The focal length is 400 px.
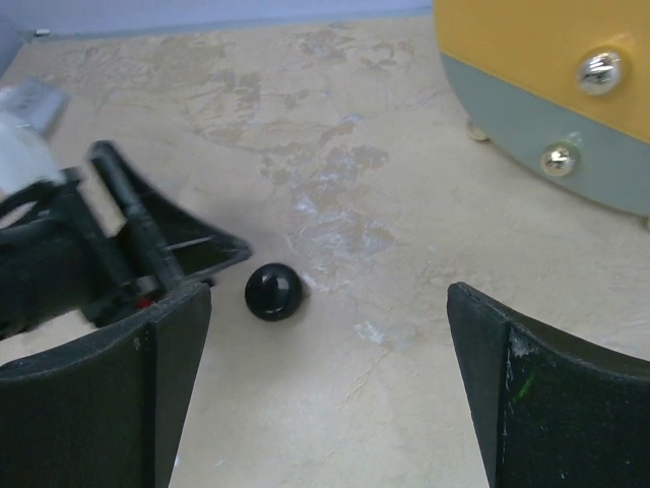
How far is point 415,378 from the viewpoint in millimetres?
290

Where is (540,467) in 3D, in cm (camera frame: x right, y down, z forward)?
(4.5, 4.7, 8.5)

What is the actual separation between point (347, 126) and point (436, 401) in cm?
26.1

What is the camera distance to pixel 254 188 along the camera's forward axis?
15.44 inches

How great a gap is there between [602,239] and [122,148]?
19.31 inches

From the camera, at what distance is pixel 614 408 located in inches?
2.44

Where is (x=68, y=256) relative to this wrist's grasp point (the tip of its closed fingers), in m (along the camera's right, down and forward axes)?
(-0.146, -0.012, 0.070)

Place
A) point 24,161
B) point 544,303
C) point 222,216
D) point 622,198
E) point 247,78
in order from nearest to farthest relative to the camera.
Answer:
point 24,161
point 622,198
point 544,303
point 222,216
point 247,78

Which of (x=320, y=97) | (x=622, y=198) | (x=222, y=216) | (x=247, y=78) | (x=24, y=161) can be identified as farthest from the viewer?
(x=247, y=78)

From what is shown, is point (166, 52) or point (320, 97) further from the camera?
point (166, 52)

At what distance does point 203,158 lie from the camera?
0.42 meters

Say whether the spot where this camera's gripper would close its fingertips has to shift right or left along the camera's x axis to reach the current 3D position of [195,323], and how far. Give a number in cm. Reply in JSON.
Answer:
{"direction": "left", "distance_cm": 4.5}

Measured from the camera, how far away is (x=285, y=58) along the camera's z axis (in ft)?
1.49

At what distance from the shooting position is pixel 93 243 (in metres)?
0.22

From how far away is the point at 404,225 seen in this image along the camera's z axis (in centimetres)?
33.9

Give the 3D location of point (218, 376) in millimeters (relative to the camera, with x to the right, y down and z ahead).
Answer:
(-93, 105, 327)

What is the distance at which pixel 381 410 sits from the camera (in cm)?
28.7

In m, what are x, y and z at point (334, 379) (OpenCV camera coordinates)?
(0.002, 0.099, 0.304)

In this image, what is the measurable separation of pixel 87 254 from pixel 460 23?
0.26 meters

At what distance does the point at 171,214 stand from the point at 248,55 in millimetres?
294

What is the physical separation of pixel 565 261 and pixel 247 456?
279 mm

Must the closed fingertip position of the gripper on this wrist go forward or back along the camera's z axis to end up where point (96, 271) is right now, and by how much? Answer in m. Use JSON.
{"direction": "forward", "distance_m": 0.080}

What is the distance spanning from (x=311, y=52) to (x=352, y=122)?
0.391ft

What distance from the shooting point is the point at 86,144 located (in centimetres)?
48.1

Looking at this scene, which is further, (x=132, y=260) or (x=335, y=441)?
(x=335, y=441)

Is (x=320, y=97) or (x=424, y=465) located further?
(x=320, y=97)

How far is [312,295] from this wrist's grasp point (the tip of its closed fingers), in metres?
0.19
